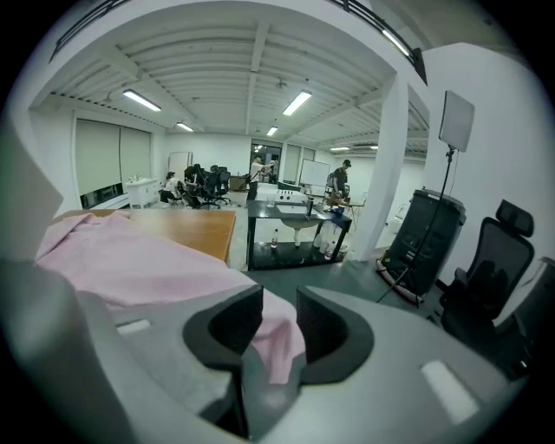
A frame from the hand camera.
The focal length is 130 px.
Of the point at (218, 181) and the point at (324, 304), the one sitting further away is the point at (218, 181).
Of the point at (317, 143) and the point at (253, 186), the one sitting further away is the point at (317, 143).
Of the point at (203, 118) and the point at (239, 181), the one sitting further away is the point at (239, 181).
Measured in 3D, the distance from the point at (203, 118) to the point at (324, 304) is 557 centimetres.
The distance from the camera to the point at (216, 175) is 311 centimetres.
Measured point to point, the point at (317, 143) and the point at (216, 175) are 449 centimetres apart.
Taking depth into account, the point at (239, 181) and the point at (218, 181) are 222 centimetres apart.
